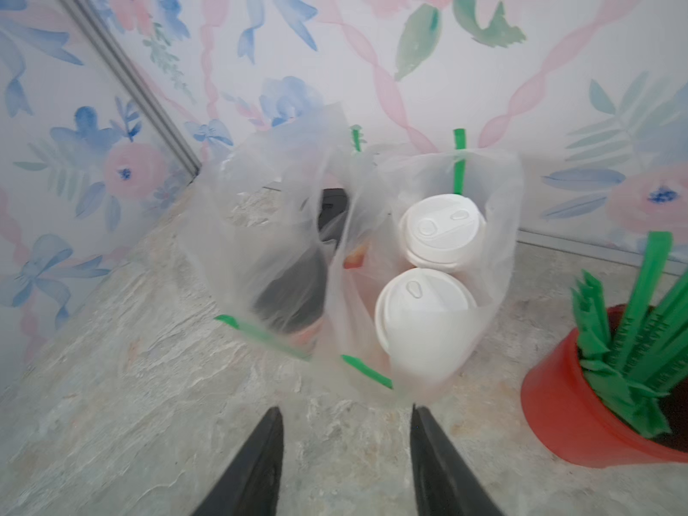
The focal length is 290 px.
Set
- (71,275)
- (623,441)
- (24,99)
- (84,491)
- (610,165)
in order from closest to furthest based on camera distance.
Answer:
(623,441) < (610,165) < (84,491) < (24,99) < (71,275)

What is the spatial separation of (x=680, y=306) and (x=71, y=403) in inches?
30.42

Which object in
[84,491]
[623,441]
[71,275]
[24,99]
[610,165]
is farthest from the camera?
[71,275]

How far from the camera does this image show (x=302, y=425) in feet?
1.28

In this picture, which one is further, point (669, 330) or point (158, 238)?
point (158, 238)

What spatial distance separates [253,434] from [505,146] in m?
0.46

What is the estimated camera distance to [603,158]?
35.9 centimetres

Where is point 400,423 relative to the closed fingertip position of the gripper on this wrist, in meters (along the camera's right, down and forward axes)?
(0.069, 0.146, 0.271)

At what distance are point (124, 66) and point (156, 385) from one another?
604 mm

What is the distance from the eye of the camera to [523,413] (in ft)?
1.12

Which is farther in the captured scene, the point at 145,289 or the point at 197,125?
the point at 197,125

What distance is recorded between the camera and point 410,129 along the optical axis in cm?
45.2

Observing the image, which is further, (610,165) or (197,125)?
(197,125)

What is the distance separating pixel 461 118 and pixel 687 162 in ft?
0.85

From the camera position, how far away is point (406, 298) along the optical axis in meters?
0.25

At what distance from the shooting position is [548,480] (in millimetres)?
307

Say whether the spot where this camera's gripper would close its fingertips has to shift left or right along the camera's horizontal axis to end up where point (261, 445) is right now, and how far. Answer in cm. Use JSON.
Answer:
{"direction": "left", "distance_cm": 2.5}

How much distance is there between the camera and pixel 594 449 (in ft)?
0.82

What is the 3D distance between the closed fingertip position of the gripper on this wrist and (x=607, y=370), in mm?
219

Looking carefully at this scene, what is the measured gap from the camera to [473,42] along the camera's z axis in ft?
1.09

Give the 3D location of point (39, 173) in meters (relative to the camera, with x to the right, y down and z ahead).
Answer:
(-0.572, -0.148, 0.561)

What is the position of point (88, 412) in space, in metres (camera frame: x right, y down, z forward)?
(-0.402, 0.227, 0.467)

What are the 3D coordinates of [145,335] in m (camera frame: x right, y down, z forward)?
(-0.351, 0.128, 0.523)

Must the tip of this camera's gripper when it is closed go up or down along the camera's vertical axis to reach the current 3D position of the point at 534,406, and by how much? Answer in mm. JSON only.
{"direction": "down", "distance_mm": 102}

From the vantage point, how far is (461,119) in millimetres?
405

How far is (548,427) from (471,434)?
84 millimetres

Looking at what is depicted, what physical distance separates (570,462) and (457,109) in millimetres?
422
